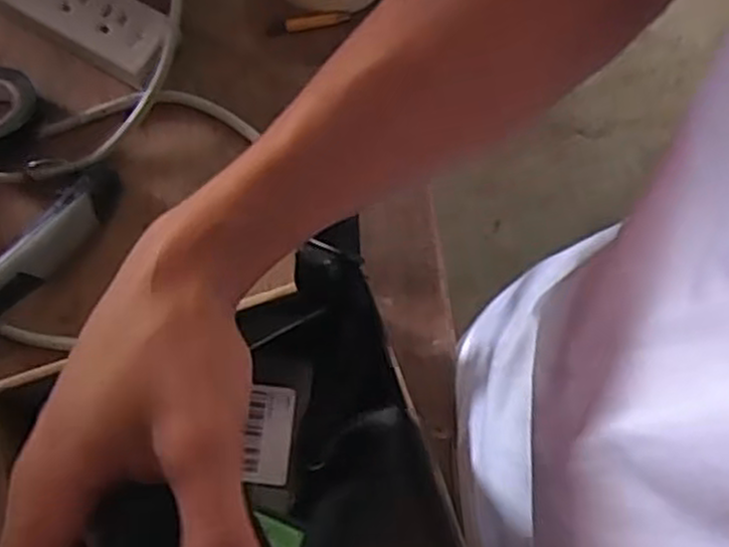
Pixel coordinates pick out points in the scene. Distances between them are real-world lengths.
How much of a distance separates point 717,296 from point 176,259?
18.7 cm

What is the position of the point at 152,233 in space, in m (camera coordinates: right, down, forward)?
(-0.079, -0.015, 0.289)

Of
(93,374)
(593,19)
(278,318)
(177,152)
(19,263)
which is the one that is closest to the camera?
(93,374)

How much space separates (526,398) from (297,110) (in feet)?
0.545

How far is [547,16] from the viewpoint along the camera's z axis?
318 mm

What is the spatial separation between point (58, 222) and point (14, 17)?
17.1 centimetres

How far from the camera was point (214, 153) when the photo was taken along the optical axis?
51.9cm

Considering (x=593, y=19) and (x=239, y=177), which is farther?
(x=593, y=19)

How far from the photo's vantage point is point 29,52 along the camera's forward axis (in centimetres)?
53.5

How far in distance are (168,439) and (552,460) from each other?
16.5cm

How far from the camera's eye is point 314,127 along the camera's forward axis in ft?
0.958

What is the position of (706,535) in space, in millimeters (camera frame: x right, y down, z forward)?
(111, 85, 273)

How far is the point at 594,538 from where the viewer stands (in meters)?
0.311

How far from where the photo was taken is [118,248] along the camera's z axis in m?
0.501

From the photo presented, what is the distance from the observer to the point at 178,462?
24.6cm

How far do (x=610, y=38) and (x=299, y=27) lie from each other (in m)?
0.267

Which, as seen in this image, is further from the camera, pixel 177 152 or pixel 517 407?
pixel 177 152

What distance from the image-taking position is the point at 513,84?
32.6 centimetres

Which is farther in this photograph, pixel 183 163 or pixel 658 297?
pixel 183 163

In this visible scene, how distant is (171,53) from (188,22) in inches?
1.65

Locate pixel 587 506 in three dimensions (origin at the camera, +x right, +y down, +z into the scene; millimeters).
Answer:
(84, 88, 313)

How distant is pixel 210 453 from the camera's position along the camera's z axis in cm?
24.6

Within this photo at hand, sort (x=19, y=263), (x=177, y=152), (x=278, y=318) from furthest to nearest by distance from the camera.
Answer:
1. (x=177, y=152)
2. (x=19, y=263)
3. (x=278, y=318)
